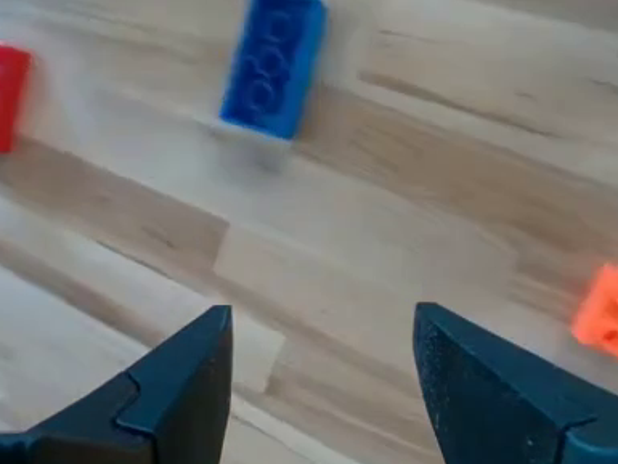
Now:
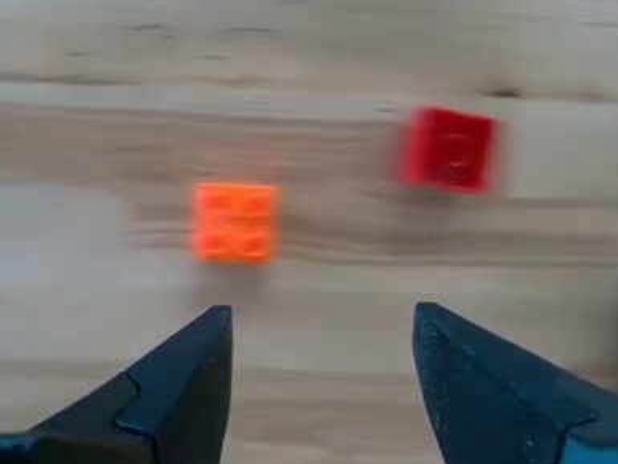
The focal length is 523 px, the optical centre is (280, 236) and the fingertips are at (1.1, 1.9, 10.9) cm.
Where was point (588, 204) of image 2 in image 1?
out of view
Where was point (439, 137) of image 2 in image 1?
out of view
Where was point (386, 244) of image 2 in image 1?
out of view
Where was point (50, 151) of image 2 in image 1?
[457, 181]
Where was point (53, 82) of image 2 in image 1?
[480, 116]
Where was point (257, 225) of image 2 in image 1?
out of view
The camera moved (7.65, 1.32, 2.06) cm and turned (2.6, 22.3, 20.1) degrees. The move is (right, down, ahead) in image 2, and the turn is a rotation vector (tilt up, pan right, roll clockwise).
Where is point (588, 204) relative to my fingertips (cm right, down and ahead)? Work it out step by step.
Match in image 1: out of view, so can't triangulate
Depth by eye ≈ 24.4 cm
Right of the camera = (x − centre x) × depth ÷ focal length = (588 − 280) × 24.4 ÷ 523 = 14.4 cm
Down from the camera = (y − centre y) × depth ÷ focal length = (204 − 236) × 24.4 ÷ 523 = -1.5 cm
From the fingertips = (right, down, depth) − fingertips = (14.4, -1.5, 24.4) − (1.1, 1.9, 10.9) = (13.3, -3.4, 13.5) cm
Between the fingers? no
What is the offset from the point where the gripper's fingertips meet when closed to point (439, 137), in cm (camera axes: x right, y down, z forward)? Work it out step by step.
Match in image 1: out of view, so can't triangulate
Depth by eye ≈ 21.7 cm
Right of the camera = (x − centre x) × depth ÷ focal length = (439 − 280) × 21.7 ÷ 523 = 6.6 cm
Down from the camera = (y − centre y) × depth ÷ focal length = (137 − 236) × 21.7 ÷ 523 = -4.1 cm
From the fingertips = (right, down, depth) − fingertips = (6.6, -4.1, 21.7) − (1.1, 1.9, 10.9) = (5.5, -6.0, 10.8) cm
Between the fingers? no
